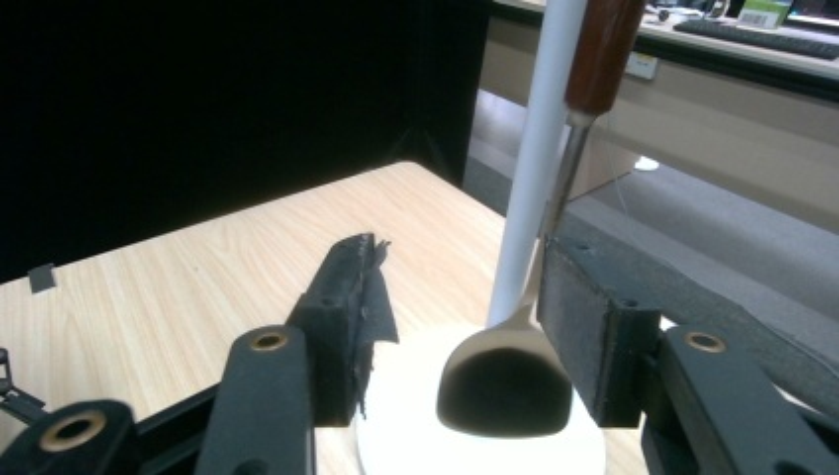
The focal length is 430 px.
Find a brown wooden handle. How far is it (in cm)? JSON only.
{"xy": [598, 70], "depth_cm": 13.7}
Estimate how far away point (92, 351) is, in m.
0.417
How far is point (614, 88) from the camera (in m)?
0.141
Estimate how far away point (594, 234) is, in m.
1.667
